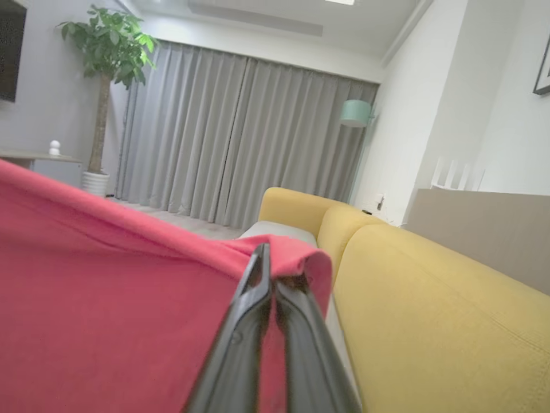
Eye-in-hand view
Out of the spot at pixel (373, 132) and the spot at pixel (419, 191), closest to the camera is the spot at pixel (419, 191).
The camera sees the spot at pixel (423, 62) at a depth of 6.5 ft.
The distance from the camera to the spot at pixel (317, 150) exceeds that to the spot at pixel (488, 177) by 7.0 ft.
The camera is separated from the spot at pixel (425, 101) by 5.6 ft.
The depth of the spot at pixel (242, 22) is 10.8 ft.
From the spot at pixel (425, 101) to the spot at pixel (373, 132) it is 4.4 ft.
